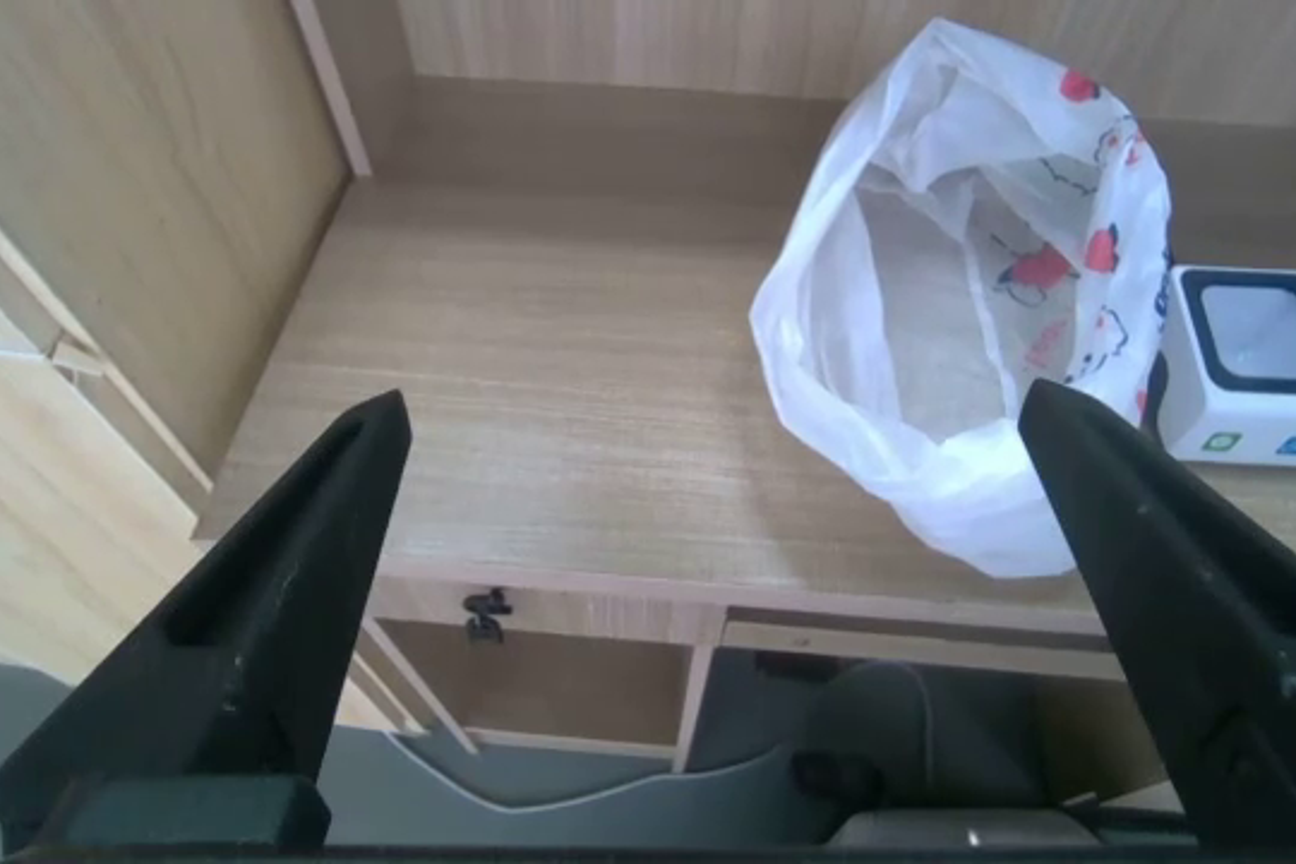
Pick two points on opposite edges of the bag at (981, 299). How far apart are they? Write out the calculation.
True size ≈ 21.1 cm
Endpoints: (798, 215), (1146, 375)
Size in the image = √((1146 − 798)² + (375 − 215)²) = 383 px
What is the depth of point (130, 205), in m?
0.421
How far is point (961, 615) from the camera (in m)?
0.449
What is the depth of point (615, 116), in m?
0.688
